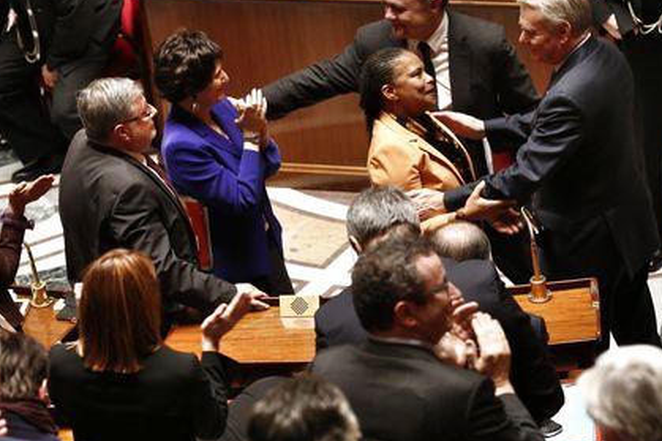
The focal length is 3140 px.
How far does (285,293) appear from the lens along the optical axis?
39.0ft

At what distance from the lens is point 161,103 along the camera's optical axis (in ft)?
54.1

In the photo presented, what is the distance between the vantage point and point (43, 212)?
1607 centimetres

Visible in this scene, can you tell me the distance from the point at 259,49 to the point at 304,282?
6.42 feet

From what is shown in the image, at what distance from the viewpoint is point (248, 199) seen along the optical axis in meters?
10.9

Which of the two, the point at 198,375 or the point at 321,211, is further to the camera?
the point at 321,211

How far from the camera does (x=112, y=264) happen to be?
25.3 feet

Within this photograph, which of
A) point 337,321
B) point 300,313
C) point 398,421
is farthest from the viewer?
point 300,313

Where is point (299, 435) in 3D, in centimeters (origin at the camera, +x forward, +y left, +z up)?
(589, 6, -40)

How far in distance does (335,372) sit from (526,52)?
8.03m

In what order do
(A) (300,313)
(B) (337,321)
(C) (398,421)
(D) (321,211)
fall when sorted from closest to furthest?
(C) (398,421) < (B) (337,321) < (A) (300,313) < (D) (321,211)

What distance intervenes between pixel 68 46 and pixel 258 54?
1.03 m

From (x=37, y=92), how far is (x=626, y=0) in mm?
4455

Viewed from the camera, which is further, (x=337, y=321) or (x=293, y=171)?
(x=293, y=171)

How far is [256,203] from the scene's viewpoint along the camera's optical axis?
431 inches

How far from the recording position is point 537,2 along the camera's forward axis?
10372 mm

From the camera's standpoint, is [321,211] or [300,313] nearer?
[300,313]

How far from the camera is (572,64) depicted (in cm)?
1046

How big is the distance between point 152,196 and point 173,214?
210mm

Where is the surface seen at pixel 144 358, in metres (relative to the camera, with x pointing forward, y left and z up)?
(7.74, 0.46, -0.34)

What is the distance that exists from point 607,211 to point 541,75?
4.09 metres

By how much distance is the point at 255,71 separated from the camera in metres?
15.9

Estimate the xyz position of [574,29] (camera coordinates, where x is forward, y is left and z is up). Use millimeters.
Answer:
(10394, -806, 633)
